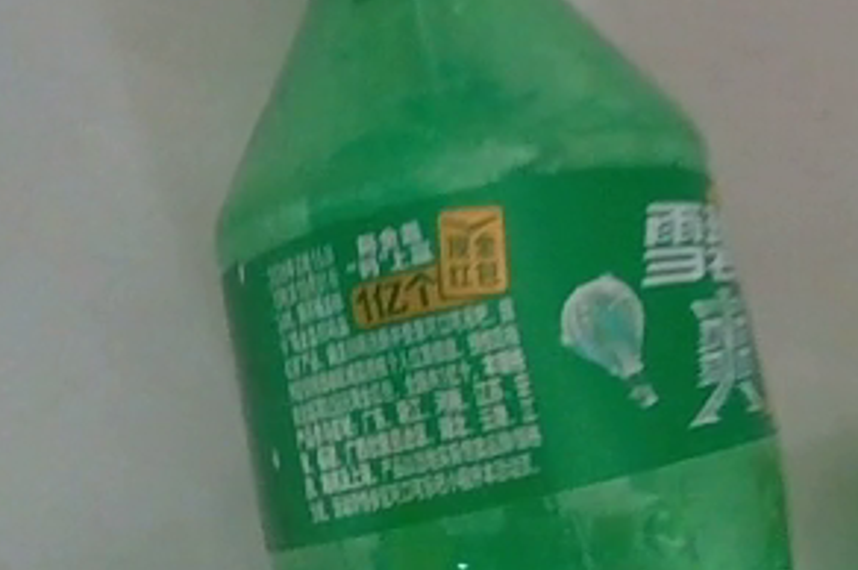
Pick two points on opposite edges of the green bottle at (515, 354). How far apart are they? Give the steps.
Actual span ≈ 5.4 cm
Edge pixels: (247, 404), (744, 313)
Span in the image = √((744 − 247)² + (404 − 313)²) = 505 px
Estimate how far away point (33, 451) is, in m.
0.157
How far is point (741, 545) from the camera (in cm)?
11.8
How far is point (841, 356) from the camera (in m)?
0.182
